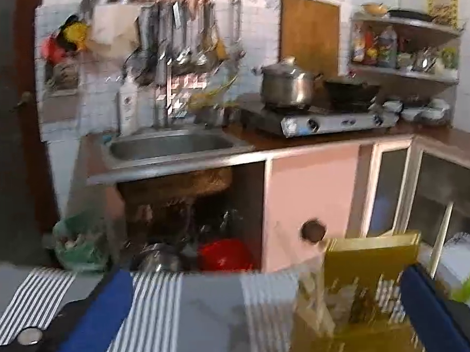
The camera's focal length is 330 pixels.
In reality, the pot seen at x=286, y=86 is 0.23 meters wide.
